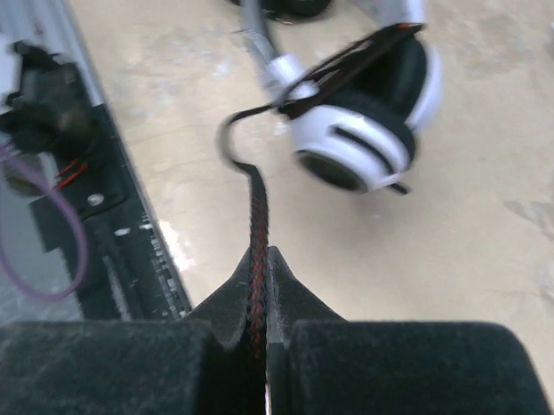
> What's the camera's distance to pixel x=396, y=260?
About 16.8 in from the camera.
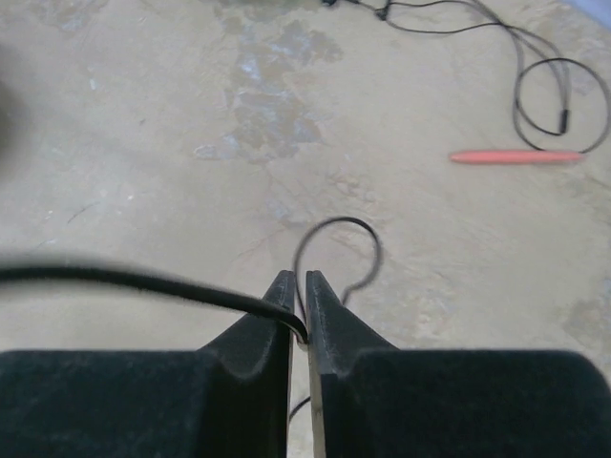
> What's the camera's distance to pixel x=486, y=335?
About 15.6 in from the camera.
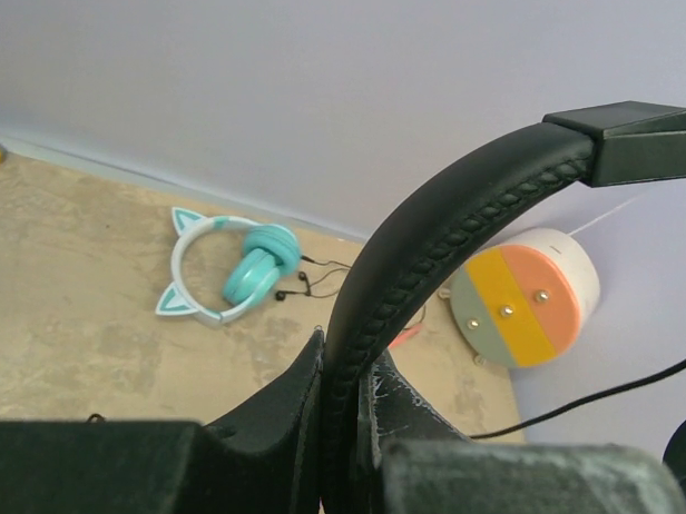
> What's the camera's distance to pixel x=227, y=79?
About 24.0 in from the camera.
